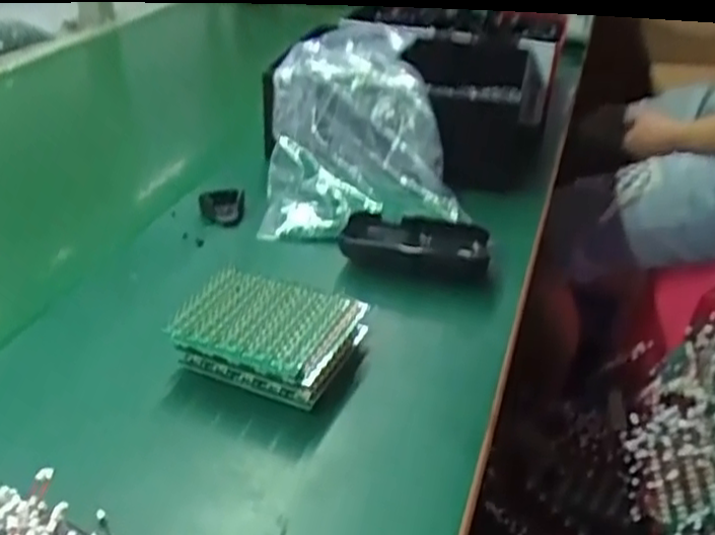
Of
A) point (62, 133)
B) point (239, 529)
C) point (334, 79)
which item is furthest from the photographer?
point (62, 133)

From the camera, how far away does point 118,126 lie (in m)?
1.265

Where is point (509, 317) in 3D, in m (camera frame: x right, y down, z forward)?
(0.105, 0.035, 0.518)

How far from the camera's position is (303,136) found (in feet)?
2.245

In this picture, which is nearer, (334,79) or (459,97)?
(334,79)

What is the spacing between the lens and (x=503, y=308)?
0.526 m

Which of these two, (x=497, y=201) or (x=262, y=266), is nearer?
(x=262, y=266)

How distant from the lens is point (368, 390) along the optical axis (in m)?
0.451

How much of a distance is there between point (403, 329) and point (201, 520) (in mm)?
199

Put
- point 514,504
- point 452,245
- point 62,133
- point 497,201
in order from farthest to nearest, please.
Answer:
1. point 62,133
2. point 514,504
3. point 497,201
4. point 452,245

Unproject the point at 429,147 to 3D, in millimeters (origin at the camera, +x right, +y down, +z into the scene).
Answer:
(60, -101, 629)

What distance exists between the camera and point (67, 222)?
1.403 metres

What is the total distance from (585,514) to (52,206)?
105.9cm

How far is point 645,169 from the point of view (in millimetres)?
1064

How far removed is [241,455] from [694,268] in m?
1.129

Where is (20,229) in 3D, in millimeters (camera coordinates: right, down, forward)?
(-629, -71, 1401)

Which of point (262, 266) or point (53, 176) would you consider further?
point (53, 176)

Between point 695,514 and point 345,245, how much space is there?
45.8 cm

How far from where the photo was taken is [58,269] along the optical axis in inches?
57.37

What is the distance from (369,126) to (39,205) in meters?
0.934

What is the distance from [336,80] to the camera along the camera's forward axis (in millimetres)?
669

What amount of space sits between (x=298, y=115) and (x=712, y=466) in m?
0.529

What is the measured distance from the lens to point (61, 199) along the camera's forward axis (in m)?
1.366
